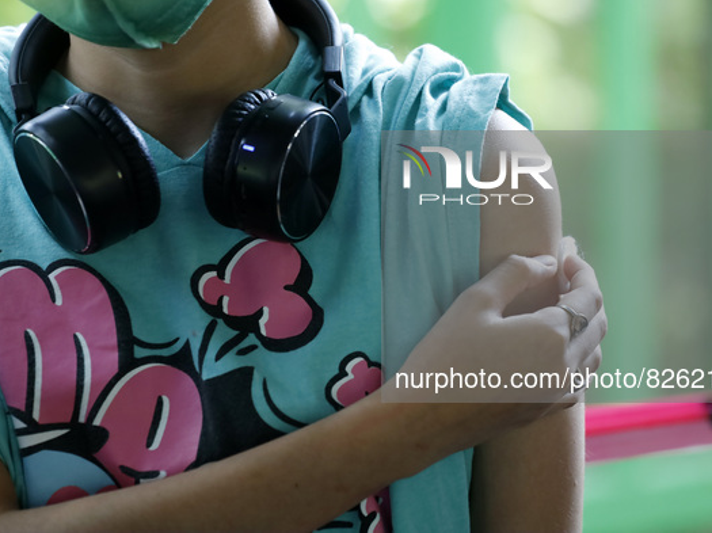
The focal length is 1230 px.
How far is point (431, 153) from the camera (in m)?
0.613
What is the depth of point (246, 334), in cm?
61.6
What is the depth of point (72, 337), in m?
0.608
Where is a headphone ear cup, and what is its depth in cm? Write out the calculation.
Pixel: (87, 172)
Endpoints: (50, 109), (124, 238)
Span in pixels = √((124 − 50)² + (238 − 109)²) = 149 px
True span ≈ 6.8 cm
Distance = focal length × true span / span in pixels = 1230 × 6.8 / 149 = 56.1 cm
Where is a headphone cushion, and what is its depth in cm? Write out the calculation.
Pixel: (128, 152)
Endpoints: (95, 94), (157, 213)
Span in pixels = √((157 − 95)² + (213 − 94)²) = 134 px
True span ≈ 6.3 cm
Distance = focal length × true span / span in pixels = 1230 × 6.3 / 134 = 57.8 cm
